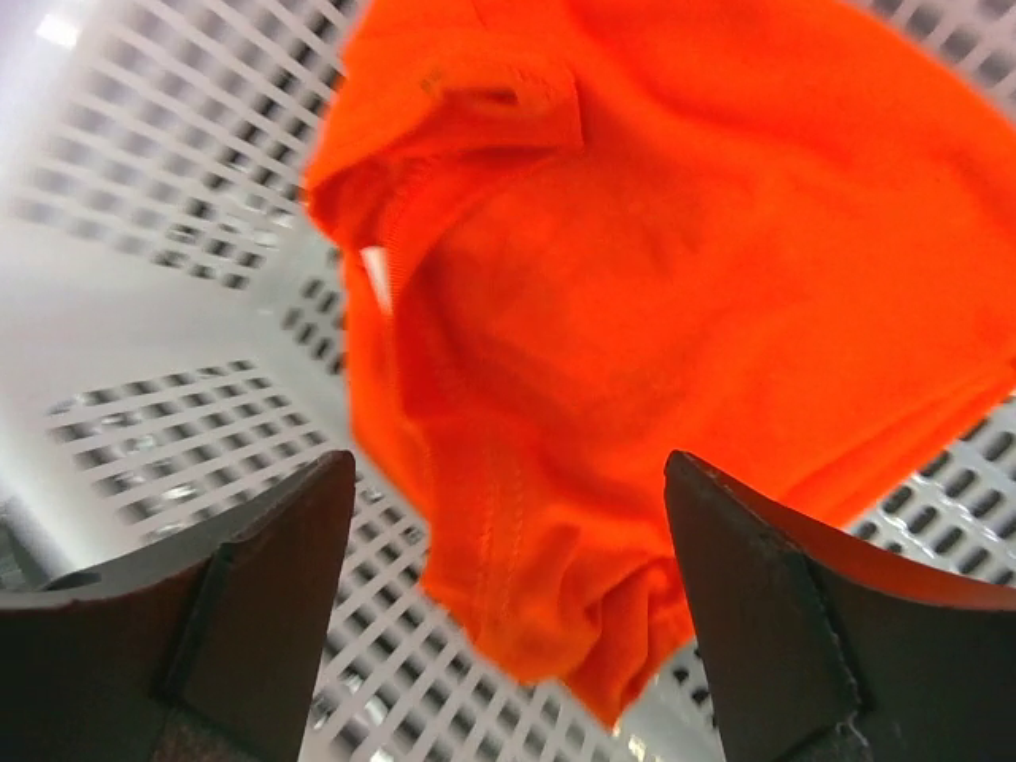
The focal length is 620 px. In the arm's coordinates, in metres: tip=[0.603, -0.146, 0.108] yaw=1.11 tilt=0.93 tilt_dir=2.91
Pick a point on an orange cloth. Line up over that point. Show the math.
Orange cloth: at (710, 229)
Where the gripper would land: (560, 450)
Error right in the image ≈ 0.048 m
Error up in the image ≈ 0.070 m
Image right, in the arm's axes = (cos(yaw), sin(yaw)) = (cos(1.11), sin(1.11)) = (0.445, 0.896)
Image up, in the arm's axes = (-sin(yaw), cos(yaw)) = (-0.896, 0.445)
Move = error right × image right + error up × image up = 0.048 × (0.445, 0.896) + 0.070 × (-0.896, 0.445) = (-0.041, 0.074) m
Target = tip + move = (0.603, -0.146) + (-0.041, 0.074) = (0.562, -0.072) m
Length of the move = √((-0.041)² + 0.074²) = 0.085 m
Lined up before the move (within 0.02 m)? 0.085 ≥ 0.02, so no
